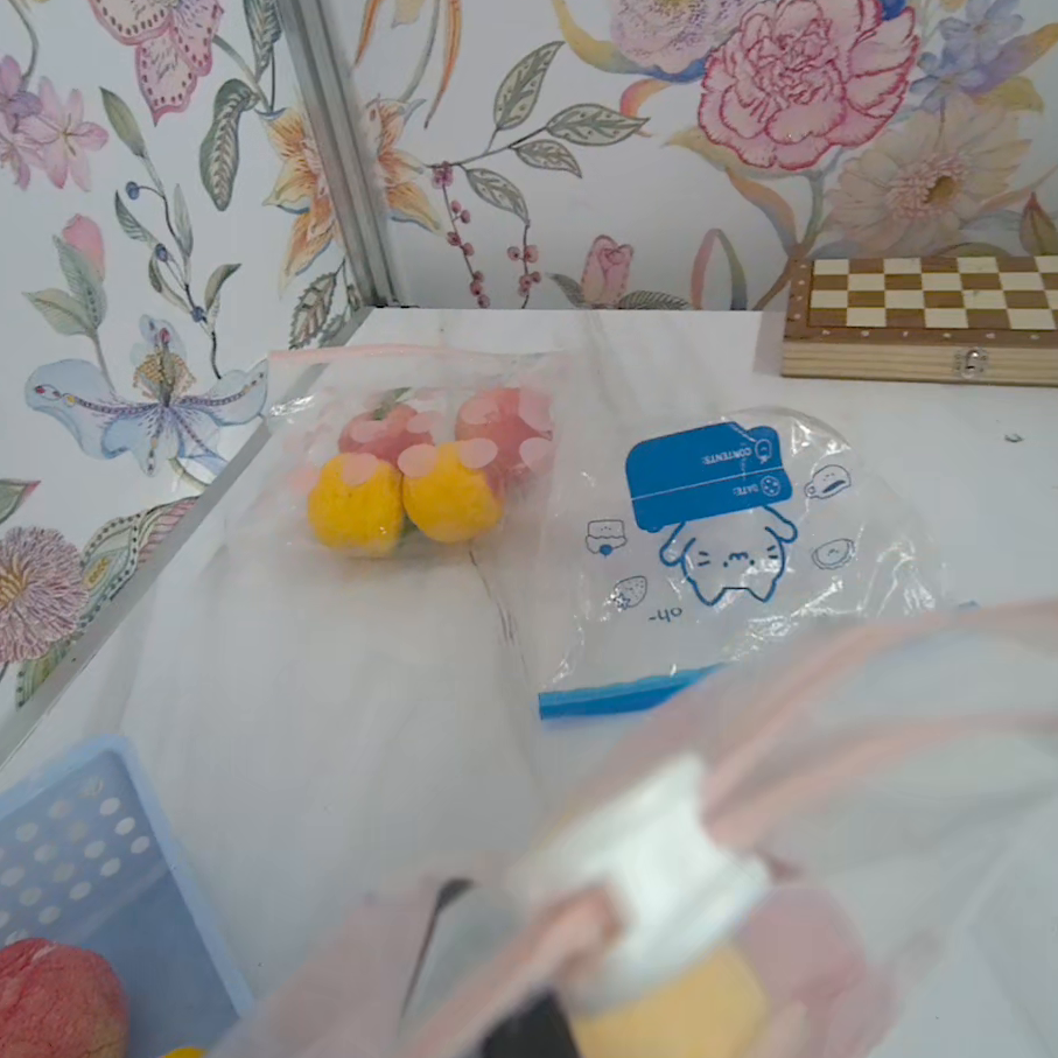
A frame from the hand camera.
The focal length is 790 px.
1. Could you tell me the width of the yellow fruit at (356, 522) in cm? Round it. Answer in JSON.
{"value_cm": 6}
